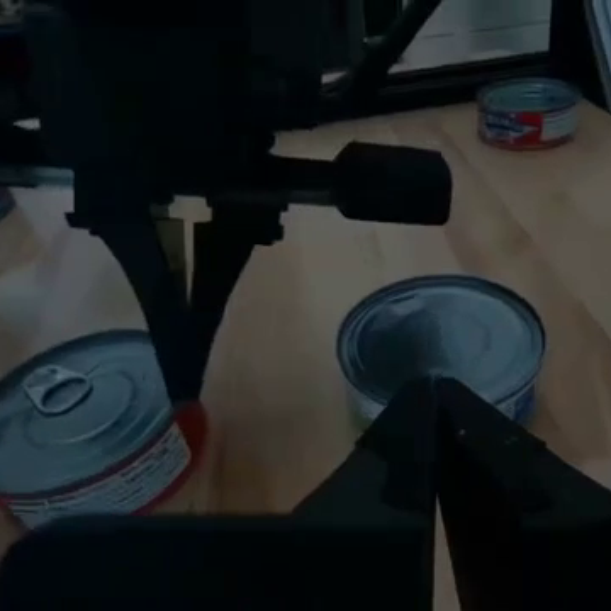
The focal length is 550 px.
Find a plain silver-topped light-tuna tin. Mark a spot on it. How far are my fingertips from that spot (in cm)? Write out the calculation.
Where the fingertips would meet: at (441, 406), depth ≈ 11.0 cm
Plain silver-topped light-tuna tin: at (437, 348), depth ≈ 22.7 cm
Ahead = object depth - fingertip depth = 22.7 - 11.0 = 11.7 cm
Right of the fingertips ≈ 0.9 cm
Down from the fingertips ≈ -0.3 cm
Total distance = sqrt(ahead^2 + right^2 + down^2) = sqrt(11.7^2 + 0.9^2 + (-0.3)^2) = 11.7 cm
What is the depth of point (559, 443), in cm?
22.3
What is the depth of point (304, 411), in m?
0.248
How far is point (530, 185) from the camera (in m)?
0.406
